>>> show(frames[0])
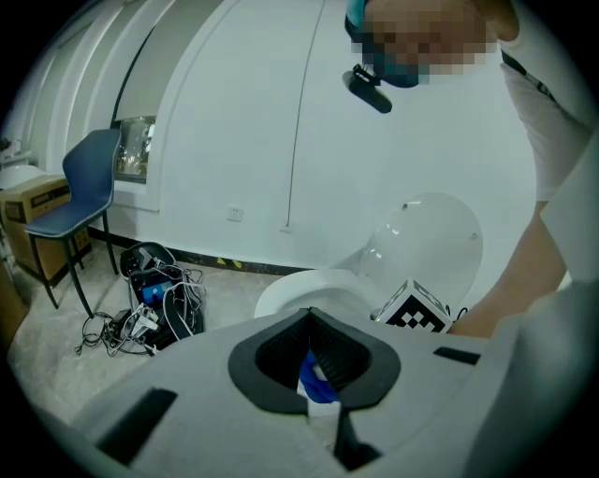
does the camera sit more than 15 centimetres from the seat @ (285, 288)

Yes

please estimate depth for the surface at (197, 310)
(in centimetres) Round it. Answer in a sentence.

Seen from the camera, the surface at (197, 310) lies at a depth of 52 centimetres.

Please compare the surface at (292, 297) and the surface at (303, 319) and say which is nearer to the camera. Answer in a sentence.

When the surface at (292, 297) and the surface at (303, 319) are compared by distance to the camera, the closer is the surface at (303, 319).

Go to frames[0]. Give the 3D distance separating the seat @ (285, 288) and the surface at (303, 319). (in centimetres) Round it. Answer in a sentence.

In the real scene, the seat @ (285, 288) and the surface at (303, 319) are separated by 28 centimetres, point to point.

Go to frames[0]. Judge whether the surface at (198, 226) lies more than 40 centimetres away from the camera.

Yes

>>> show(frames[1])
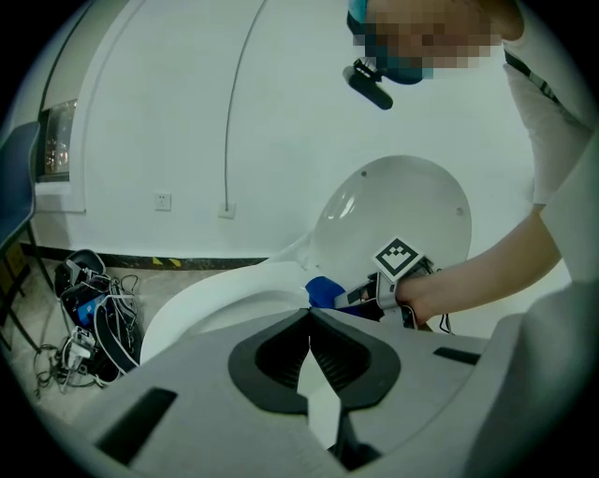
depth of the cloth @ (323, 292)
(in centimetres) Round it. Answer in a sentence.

From the lens, the cloth @ (323, 292) is about 30 centimetres away.

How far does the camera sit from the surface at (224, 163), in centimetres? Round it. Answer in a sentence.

From the lens, the surface at (224, 163) is about 59 centimetres away.

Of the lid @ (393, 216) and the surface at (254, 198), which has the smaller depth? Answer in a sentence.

Between the lid @ (393, 216) and the surface at (254, 198), the one closer to the camera is the lid @ (393, 216).

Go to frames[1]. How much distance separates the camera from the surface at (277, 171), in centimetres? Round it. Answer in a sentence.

The surface at (277, 171) lies at roughly 73 centimetres from the camera.

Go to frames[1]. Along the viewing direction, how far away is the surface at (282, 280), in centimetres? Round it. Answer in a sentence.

In camera coordinates, the surface at (282, 280) has a depth of 34 centimetres.

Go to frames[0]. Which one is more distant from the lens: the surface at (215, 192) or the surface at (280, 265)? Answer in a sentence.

Looking at the surface at (215, 192) and the surface at (280, 265), the one further back is the surface at (280, 265).

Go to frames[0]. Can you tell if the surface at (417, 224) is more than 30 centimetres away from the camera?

Yes

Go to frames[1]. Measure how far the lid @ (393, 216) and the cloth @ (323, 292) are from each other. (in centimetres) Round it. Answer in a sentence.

distance from the lid @ (393, 216) to the cloth @ (323, 292) is roughly 25 centimetres

